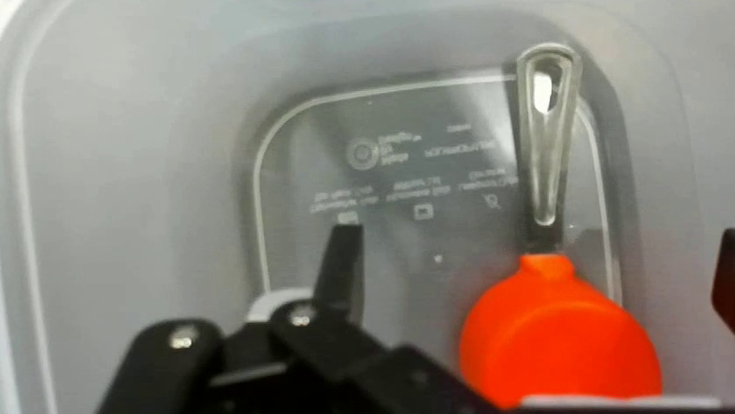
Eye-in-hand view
Tell me the distance from the viewpoint to the orange-red measuring cup at <556, 347>. In centimetres, please. Reply in plain English.
=> Relative to the camera, the orange-red measuring cup at <556, 347> sits at a depth of 18.2 cm.
Depth estimate for the point at <385, 40>, please. In centimetres, please. Reply in plain English.
=> From the lens, the point at <385, 40> is about 20.3 cm away.
For this image, determine the depth of the point at <616, 267>. In centimetres, please. Reply in plain English.
=> The estimated depth of the point at <616, 267> from the camera is 20.7 cm.
Can you measure the orange-red measuring cup at <556, 347> to the point at <352, 30> in centimetres? Reply in plain English.
=> The orange-red measuring cup at <556, 347> and the point at <352, 30> are 11.4 cm apart.
What is the depth value of the point at <611, 291> in centimetres? Reply in plain English.
=> The z-distance from the camera to the point at <611, 291> is 20.8 cm.
